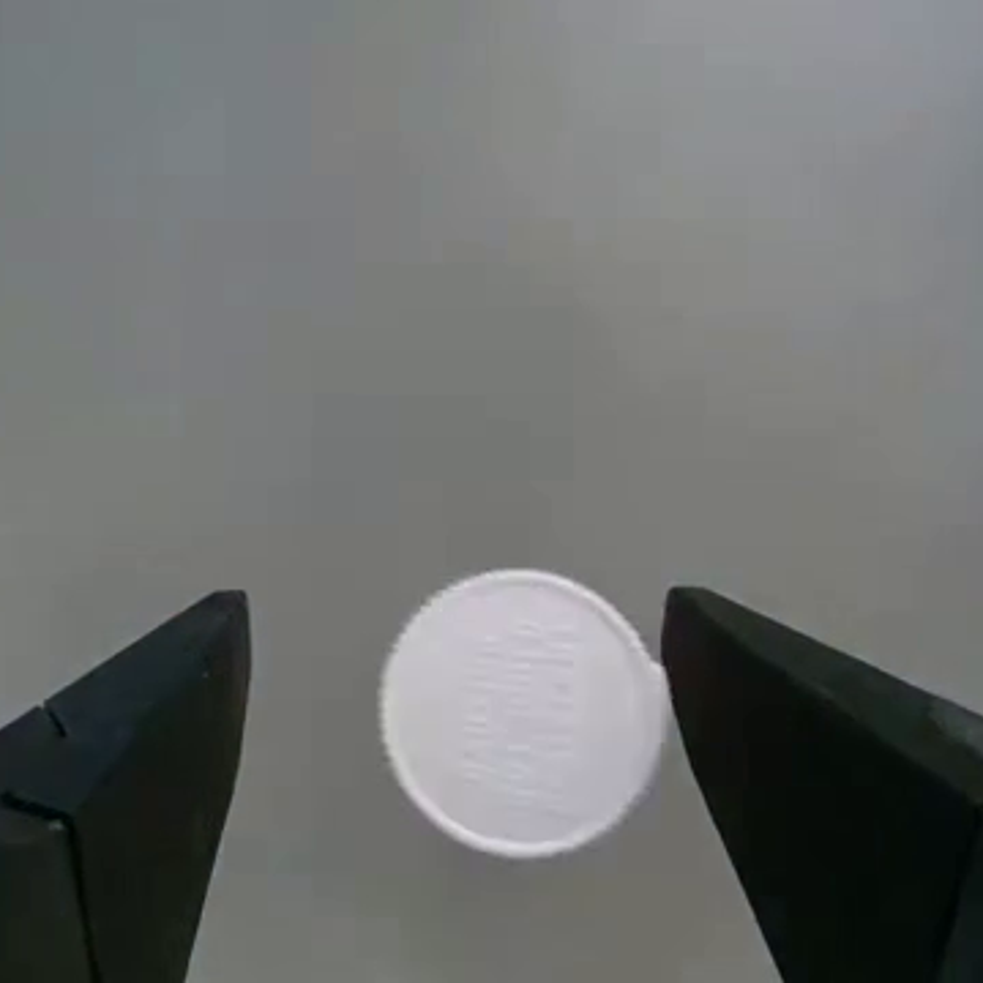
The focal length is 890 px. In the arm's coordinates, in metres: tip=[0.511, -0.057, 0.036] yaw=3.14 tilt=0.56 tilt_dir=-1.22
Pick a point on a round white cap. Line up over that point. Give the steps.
Round white cap: pixel (522, 714)
Spot straight below the gripper: (484, 640)
Error right in the picture ~ 0.006 m
Error up in the picture ~ -0.007 m
Picture right, in the arm's axes = (cos(yaw), sin(yaw)) = (cos(3.14), sin(3.14)) = (-1.000, 0.002)
Picture up, in the arm's axes = (-sin(yaw), cos(yaw)) = (-0.002, -1.000)
Move = error right * picture right + error up * picture up = 0.006 * (-1.000, 0.002) + (-0.007) * (-0.002, -1.000) = (-0.006, 0.007) m
Goal = tip + move = (0.511, -0.057) + (-0.006, 0.007) = (0.505, -0.050) m
Length of the move = sqrt((-0.006)**2 + 0.007**2) = 0.009 m
Lined up before the move (within 0.02 m)? 0.009 < 0.02, so yes
